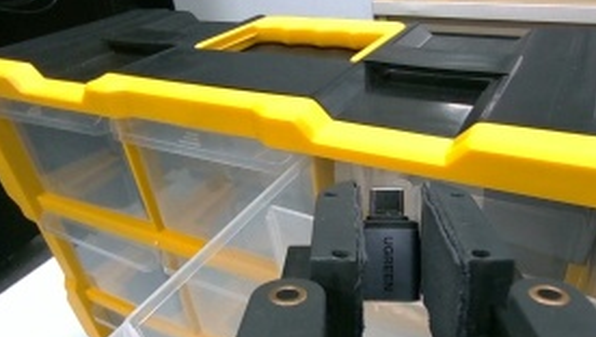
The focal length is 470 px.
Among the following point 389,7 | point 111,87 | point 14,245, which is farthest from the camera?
point 14,245

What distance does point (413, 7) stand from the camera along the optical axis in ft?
4.186

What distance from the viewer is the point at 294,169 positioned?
18.8 cm

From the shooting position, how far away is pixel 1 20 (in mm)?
1342

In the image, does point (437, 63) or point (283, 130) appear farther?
point (437, 63)

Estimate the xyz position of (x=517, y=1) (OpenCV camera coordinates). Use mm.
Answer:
(560, -428, 1163)

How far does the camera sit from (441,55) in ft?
0.749

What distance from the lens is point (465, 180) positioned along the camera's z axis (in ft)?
0.512

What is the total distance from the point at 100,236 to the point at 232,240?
0.654ft

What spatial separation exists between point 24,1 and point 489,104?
4.966ft

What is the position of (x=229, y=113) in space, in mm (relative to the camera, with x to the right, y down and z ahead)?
(-28, -23, 208)

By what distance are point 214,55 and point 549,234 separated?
19.3cm

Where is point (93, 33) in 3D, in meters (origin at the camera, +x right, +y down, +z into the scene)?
(-0.139, -0.093, 0.345)

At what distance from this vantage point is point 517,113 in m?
0.161

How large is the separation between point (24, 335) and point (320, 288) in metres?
0.578

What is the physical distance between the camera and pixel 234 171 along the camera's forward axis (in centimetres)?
24.0

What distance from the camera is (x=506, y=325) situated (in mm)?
68

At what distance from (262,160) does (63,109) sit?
0.448ft

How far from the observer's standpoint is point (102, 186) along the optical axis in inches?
12.37

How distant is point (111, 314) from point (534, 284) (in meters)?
0.398

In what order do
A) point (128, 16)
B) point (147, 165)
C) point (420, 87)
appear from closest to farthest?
point (420, 87) < point (147, 165) < point (128, 16)

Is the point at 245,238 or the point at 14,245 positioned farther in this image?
the point at 14,245

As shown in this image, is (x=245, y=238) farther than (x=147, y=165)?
No
